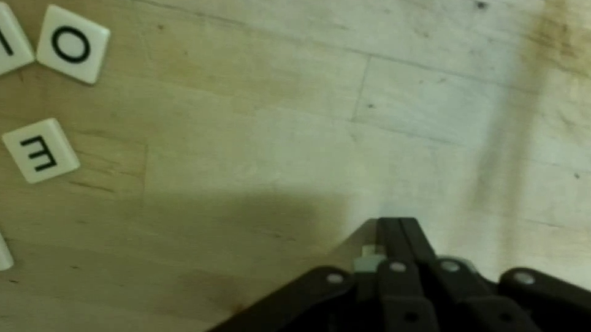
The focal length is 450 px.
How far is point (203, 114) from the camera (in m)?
0.16
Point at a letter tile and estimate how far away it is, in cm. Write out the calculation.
Pixel: (41, 150)
Opposite edges: (28, 125), (53, 176)
Span in pixels = √((53 - 28)² + (176 - 125)²) = 57 px
Real span ≈ 1.9 cm
Distance = focal length × real span / span in pixels = 450 × 1.9 / 57 = 15.0 cm
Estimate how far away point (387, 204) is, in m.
0.17
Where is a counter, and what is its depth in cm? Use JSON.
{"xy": [261, 121], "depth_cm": 15.8}
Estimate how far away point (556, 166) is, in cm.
16.9
